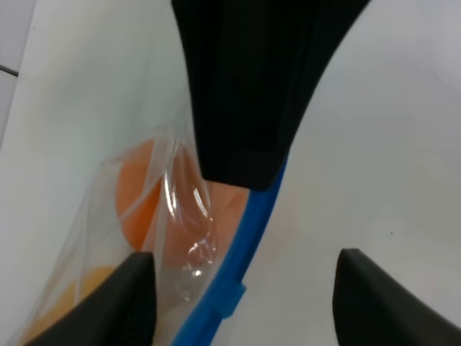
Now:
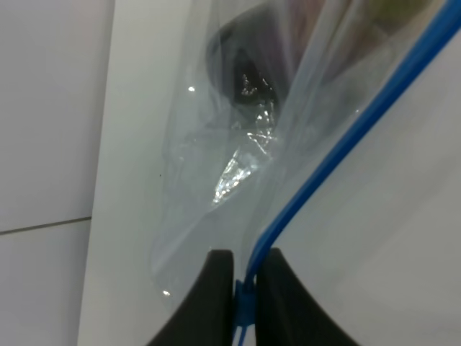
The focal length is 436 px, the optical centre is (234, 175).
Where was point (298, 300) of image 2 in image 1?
on the gripper
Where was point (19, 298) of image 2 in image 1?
out of view
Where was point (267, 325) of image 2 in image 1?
on the gripper
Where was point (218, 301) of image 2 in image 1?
on the gripper
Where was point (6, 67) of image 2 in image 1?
out of view
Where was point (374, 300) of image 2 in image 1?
out of view
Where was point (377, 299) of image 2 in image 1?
out of view
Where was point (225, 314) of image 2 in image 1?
on the gripper
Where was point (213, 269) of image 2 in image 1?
on the gripper
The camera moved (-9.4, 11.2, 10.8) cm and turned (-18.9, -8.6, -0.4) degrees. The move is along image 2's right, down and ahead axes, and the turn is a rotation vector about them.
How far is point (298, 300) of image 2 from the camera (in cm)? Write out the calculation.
Same point in image 1: it moves with the camera, so can't triangulate
Depth ≈ 9.3 cm
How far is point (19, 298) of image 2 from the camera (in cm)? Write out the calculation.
Same point in image 1: out of view, so can't triangulate
Depth ≈ 34.7 cm
